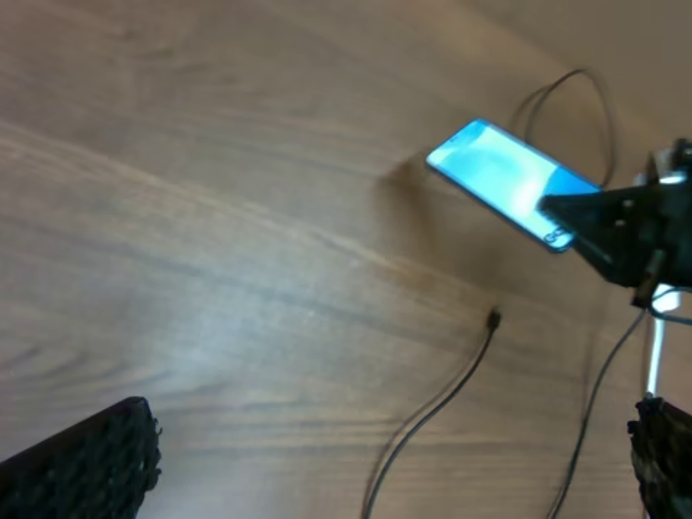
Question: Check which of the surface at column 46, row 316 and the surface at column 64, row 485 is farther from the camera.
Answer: The surface at column 46, row 316

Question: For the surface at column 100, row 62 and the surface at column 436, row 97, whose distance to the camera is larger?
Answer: The surface at column 436, row 97

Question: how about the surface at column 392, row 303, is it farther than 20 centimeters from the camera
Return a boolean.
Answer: True

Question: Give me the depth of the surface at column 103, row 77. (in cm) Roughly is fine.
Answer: Around 42 centimeters

